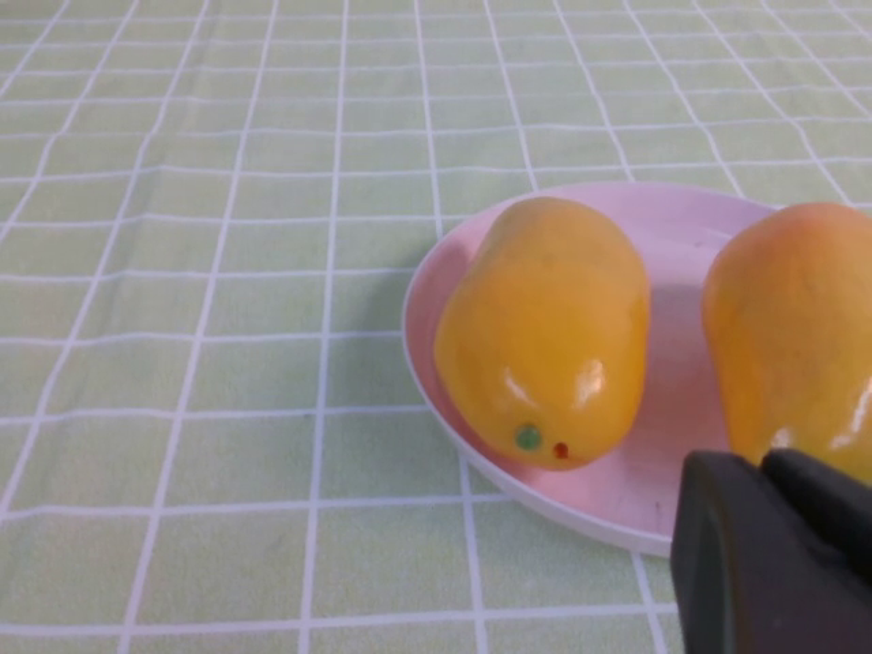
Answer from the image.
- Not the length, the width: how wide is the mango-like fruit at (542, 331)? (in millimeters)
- Approximately 64 millimeters.
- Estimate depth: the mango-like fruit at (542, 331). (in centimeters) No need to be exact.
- Looks like 23 centimeters.
